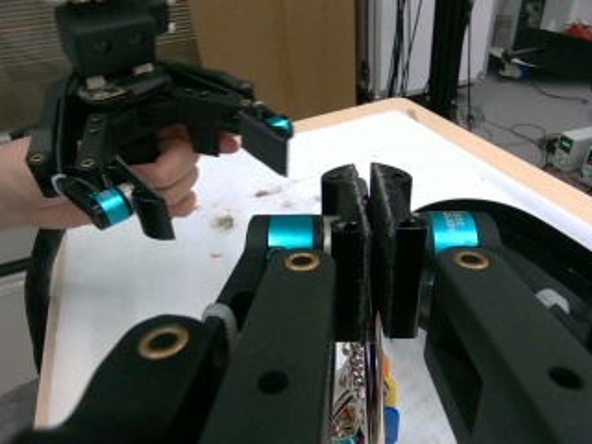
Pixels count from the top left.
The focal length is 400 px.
Which object has the greater depth, the surface at x=448, y=241 or the surface at x=328, y=32? -> The surface at x=328, y=32.
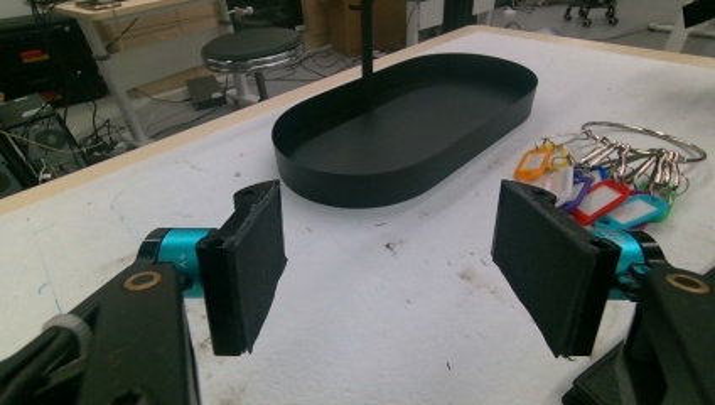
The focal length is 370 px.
Which object has the greater depth, the surface at x=371, y=230 or the surface at x=457, y=387? -> The surface at x=371, y=230.
